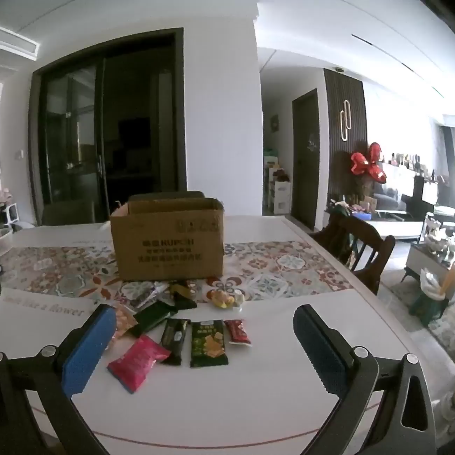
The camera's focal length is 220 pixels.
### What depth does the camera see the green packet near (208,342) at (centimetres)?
28.2 centimetres.

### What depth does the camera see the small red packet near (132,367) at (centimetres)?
22.7 centimetres.

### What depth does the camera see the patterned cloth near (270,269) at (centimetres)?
49.0 centimetres.

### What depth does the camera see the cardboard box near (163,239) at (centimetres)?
41.9 centimetres.

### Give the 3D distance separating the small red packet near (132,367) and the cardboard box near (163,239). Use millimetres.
252 millimetres.

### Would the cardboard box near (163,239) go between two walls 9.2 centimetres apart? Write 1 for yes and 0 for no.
0

